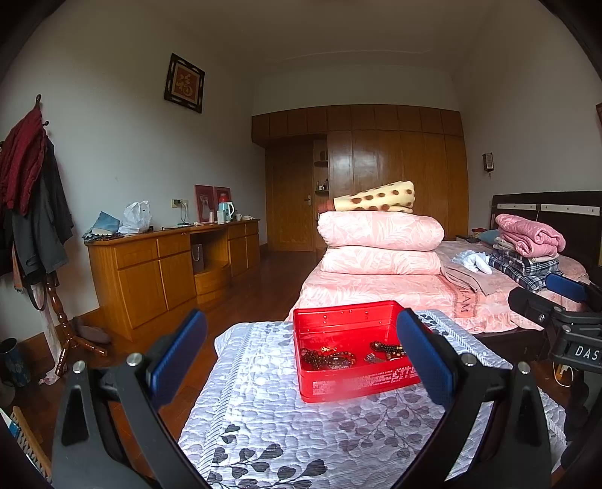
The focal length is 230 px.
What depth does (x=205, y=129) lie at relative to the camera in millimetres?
2529

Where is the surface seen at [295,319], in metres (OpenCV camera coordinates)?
(-0.016, 0.153, 0.475)

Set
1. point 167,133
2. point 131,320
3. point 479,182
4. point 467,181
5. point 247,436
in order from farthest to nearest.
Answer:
point 467,181, point 479,182, point 167,133, point 131,320, point 247,436

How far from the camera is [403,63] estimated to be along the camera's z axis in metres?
2.800

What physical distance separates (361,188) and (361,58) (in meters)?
2.351

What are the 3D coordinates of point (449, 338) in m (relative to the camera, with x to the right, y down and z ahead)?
(0.339, 0.212, 0.426)

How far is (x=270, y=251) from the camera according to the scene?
4.391 metres

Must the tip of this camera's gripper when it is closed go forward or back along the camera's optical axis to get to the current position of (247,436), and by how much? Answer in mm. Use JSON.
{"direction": "forward", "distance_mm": 96}

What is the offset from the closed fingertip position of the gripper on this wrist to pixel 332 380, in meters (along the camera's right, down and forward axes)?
(0.043, 0.158, 0.163)

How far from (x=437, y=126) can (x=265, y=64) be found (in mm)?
3100

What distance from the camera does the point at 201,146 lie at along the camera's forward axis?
2.504 m

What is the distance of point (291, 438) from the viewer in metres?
0.228

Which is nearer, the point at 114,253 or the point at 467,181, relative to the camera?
the point at 114,253

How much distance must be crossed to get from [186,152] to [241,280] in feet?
5.379

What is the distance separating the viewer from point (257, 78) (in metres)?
3.518

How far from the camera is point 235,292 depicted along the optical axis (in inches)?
87.49

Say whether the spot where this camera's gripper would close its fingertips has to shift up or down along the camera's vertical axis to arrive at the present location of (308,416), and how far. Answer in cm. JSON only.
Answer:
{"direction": "down", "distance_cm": 21.1}

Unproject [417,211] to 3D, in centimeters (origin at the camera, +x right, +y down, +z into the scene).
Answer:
(180.7, -56.6, 330.1)

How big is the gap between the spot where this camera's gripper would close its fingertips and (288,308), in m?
1.822

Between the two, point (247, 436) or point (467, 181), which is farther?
point (467, 181)

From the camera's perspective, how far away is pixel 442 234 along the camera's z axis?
1.016 metres

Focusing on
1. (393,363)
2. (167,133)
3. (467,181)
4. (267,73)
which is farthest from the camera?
(267,73)

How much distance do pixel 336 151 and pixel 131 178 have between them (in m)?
2.946

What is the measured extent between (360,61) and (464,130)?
2.117 m

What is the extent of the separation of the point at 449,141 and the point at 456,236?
156.2 cm

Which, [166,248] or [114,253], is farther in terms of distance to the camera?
[166,248]

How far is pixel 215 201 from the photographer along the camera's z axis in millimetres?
2865
